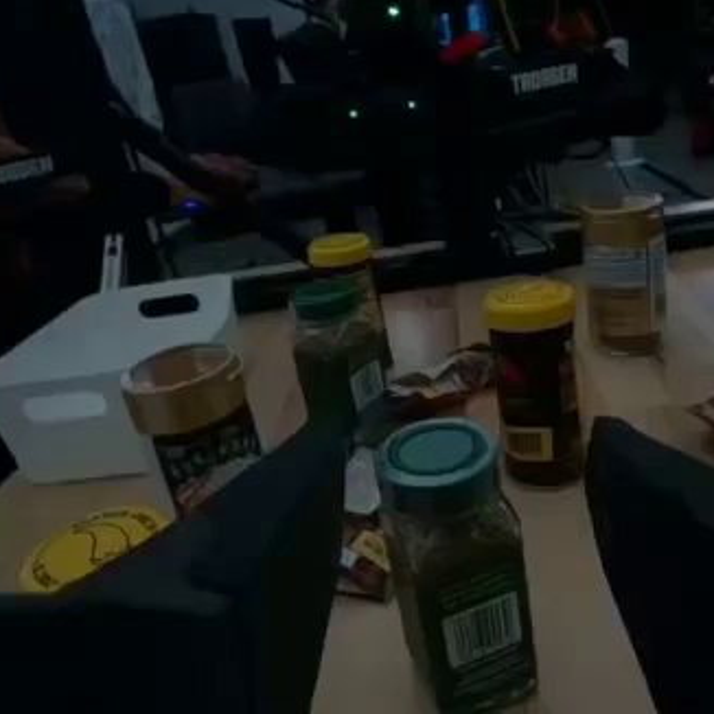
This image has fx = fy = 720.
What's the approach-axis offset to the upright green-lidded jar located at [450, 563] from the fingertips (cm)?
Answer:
Around 9.7 centimetres
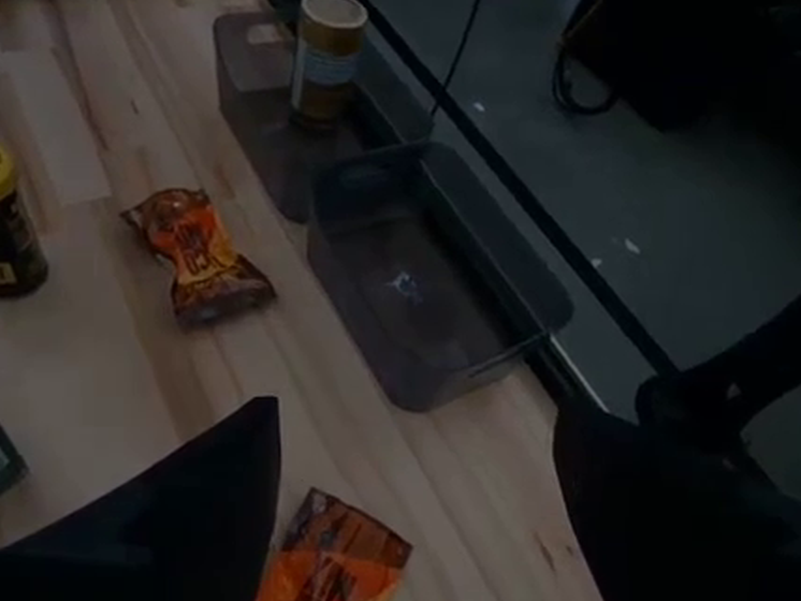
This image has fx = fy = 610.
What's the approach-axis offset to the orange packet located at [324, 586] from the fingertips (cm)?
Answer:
Around 18.9 centimetres
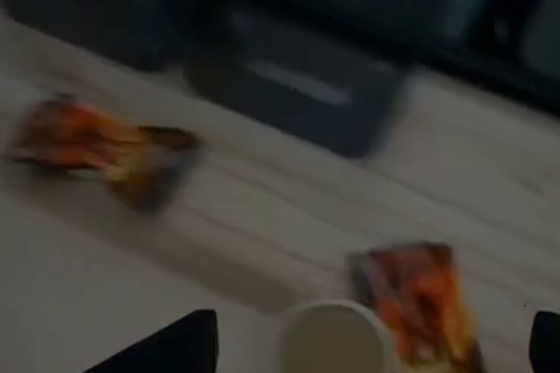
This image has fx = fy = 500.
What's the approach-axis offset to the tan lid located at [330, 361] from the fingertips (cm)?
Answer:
Around 9.6 centimetres
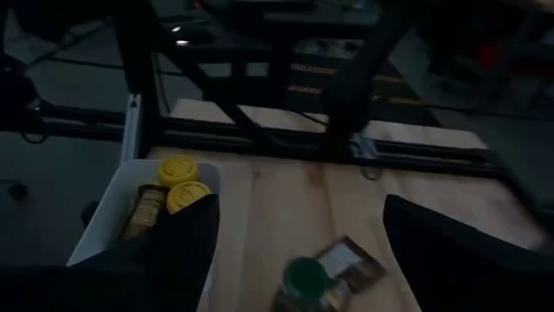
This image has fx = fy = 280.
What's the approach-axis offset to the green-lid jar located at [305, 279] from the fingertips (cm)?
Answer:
Around 11.1 centimetres
